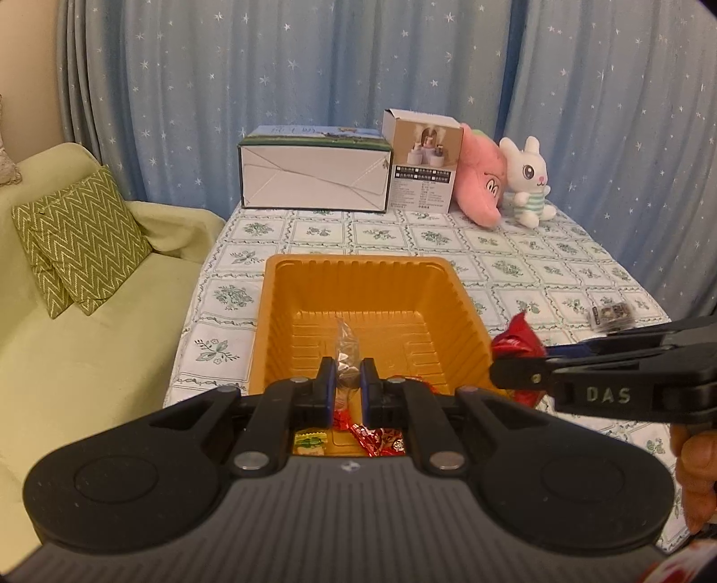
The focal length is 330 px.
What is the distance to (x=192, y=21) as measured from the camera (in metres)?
0.709

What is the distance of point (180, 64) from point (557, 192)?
49.47 inches

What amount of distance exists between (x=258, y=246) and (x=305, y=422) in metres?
0.435

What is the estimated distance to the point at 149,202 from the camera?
100.9 centimetres

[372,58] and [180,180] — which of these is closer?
[372,58]

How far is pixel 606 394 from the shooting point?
0.322ft

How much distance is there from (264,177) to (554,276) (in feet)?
1.764

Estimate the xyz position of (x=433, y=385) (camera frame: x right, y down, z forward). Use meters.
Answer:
(0.084, 0.104, 0.327)

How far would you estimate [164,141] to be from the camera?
3.191ft

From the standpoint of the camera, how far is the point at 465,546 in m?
0.037

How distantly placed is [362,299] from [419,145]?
1.116ft

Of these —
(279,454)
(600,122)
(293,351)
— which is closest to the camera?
(279,454)

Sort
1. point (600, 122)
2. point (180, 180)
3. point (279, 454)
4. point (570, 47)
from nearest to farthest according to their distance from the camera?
point (279, 454) → point (570, 47) → point (600, 122) → point (180, 180)

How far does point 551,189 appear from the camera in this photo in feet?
2.811

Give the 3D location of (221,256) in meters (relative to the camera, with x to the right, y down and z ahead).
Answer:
(-0.192, -0.041, 0.471)

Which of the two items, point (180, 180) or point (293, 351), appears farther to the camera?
point (180, 180)

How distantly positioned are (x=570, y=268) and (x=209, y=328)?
0.600 meters

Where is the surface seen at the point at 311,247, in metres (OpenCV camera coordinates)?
(-0.060, -0.055, 0.507)

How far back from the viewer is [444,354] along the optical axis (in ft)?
1.135

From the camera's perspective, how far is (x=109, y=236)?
85.8 centimetres

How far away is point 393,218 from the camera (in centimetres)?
61.3

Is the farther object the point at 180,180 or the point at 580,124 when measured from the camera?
the point at 180,180

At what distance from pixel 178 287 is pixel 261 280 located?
634mm
